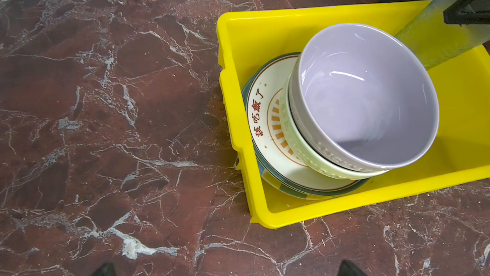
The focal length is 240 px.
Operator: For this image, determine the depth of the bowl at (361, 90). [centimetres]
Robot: Approximately 29.9 cm.
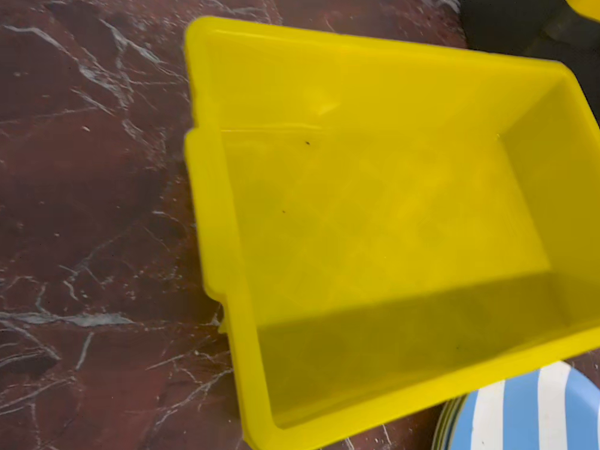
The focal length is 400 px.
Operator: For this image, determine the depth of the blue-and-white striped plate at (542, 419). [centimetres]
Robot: Approximately 32.9 cm.
